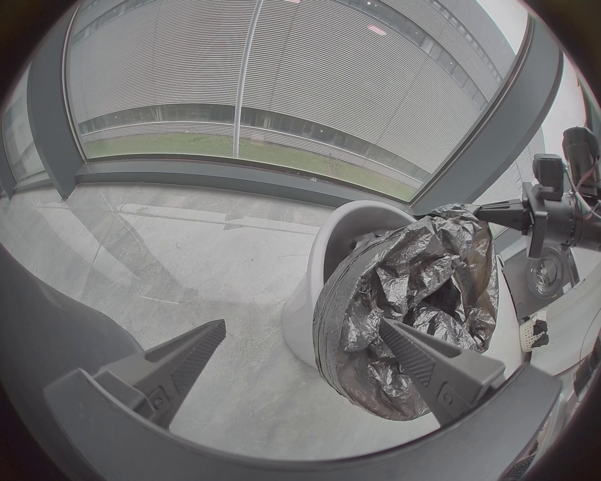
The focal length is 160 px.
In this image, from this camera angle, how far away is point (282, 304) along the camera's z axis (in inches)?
12.92

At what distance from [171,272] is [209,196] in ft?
0.77

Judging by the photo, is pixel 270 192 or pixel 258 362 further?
pixel 270 192

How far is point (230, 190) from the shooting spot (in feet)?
1.47

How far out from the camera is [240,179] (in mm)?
424

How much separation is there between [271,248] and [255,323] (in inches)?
6.95

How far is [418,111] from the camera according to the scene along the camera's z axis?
0.34 m

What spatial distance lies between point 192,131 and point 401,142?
2.134 feet

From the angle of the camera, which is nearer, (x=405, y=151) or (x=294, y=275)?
(x=294, y=275)

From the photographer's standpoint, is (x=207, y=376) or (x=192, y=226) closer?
(x=207, y=376)

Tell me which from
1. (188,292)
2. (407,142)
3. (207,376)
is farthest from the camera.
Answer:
(407,142)

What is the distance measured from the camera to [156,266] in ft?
0.92

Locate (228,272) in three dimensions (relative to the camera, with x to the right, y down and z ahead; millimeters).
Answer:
(-155, 64, 328)

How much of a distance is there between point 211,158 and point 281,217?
0.29 meters

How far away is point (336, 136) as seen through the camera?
42.6cm

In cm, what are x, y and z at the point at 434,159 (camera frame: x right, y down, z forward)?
(50.6, -31.5, 46.9)

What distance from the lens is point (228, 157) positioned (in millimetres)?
443

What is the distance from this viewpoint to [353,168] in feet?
1.71

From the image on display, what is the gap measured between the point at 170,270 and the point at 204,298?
0.10 metres

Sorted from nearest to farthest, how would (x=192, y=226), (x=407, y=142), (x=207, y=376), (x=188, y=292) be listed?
1. (x=207, y=376)
2. (x=188, y=292)
3. (x=192, y=226)
4. (x=407, y=142)

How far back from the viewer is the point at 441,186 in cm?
49.6

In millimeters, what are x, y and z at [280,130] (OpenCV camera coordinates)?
(-58, -315, 402)

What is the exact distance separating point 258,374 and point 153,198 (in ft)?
1.68
